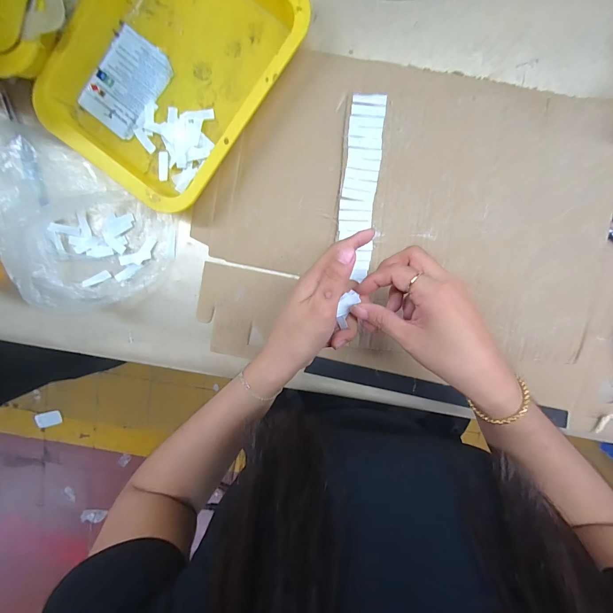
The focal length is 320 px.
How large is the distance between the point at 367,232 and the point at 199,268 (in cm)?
20.6

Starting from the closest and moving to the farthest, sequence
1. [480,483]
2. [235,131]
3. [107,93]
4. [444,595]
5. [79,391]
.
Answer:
[444,595], [480,483], [235,131], [107,93], [79,391]

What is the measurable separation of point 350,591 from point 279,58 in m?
0.416

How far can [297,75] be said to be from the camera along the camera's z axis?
349 millimetres

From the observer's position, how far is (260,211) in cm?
37.5

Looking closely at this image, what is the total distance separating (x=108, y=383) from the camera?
3.947 ft

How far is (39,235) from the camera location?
14.37 inches

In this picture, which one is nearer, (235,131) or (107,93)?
(235,131)

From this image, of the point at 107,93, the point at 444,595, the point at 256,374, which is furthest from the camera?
the point at 107,93

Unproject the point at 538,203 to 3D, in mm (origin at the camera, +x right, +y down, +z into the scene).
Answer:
(249, -110, 348)

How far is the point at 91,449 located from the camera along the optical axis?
124.6 cm

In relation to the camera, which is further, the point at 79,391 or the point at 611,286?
the point at 79,391

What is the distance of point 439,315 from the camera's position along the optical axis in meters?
0.244

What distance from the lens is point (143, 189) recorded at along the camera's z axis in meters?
0.339

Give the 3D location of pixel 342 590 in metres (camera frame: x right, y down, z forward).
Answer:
(0.018, 0.142, 0.162)

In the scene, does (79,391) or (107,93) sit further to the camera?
(79,391)

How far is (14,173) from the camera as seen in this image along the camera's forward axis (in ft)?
1.102

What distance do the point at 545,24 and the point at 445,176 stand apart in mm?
173

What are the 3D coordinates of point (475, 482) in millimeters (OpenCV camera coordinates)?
(112, 117, 216)

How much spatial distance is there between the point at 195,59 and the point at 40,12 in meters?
0.135

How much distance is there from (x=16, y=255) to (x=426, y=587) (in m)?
0.451

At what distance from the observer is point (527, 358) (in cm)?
37.5

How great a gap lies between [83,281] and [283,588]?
1.279 ft
